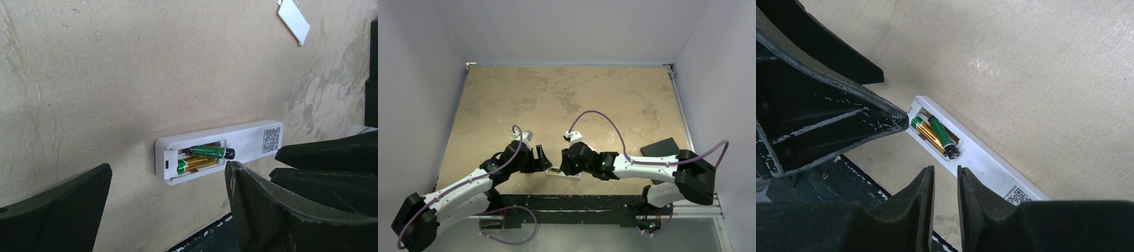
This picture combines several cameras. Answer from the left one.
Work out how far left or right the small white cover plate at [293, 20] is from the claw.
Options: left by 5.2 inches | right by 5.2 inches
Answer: right by 5.2 inches
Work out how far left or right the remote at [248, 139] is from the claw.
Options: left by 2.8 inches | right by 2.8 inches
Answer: right by 2.8 inches
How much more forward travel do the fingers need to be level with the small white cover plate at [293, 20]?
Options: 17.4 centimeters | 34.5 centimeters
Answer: 17.4 centimeters
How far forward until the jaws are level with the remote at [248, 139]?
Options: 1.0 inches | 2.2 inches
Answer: 2.2 inches
